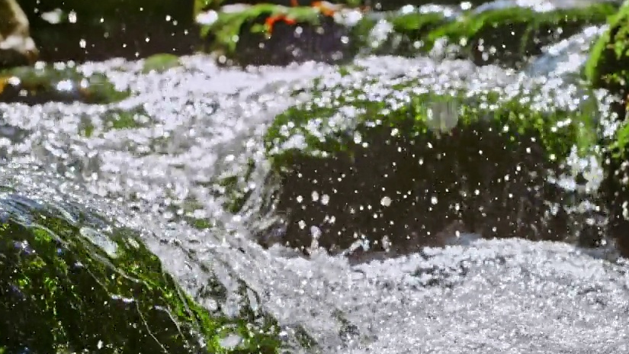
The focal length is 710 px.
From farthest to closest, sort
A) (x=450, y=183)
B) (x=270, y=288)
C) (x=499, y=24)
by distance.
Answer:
1. (x=499, y=24)
2. (x=450, y=183)
3. (x=270, y=288)

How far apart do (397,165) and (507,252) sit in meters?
0.79

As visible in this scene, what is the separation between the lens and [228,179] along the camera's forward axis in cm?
407

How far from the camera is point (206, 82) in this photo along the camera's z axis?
5973 millimetres

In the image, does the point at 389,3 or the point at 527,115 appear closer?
the point at 527,115

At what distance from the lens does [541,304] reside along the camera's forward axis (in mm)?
2878

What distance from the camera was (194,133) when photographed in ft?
15.5

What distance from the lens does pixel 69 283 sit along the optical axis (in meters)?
2.15

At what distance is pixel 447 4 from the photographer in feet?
27.7

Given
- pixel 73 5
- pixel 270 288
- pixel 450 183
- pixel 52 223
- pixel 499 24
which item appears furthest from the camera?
pixel 73 5

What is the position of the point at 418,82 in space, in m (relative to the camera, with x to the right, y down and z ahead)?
(0.64, -0.58, 4.38)

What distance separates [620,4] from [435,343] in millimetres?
4714

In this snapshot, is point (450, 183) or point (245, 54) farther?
point (245, 54)

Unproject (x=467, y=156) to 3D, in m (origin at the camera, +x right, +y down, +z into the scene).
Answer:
(0.84, -0.11, 3.91)

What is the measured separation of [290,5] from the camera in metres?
8.55

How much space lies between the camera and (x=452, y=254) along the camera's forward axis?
11.5 ft

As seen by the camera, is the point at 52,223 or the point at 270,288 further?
the point at 270,288

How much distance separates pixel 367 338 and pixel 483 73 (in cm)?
249

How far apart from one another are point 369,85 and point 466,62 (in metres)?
1.69

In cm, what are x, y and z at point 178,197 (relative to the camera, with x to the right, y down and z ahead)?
(-78, 12, 404)

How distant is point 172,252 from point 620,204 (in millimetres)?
2240

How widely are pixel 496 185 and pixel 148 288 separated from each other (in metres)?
2.17

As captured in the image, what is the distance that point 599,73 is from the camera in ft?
13.1
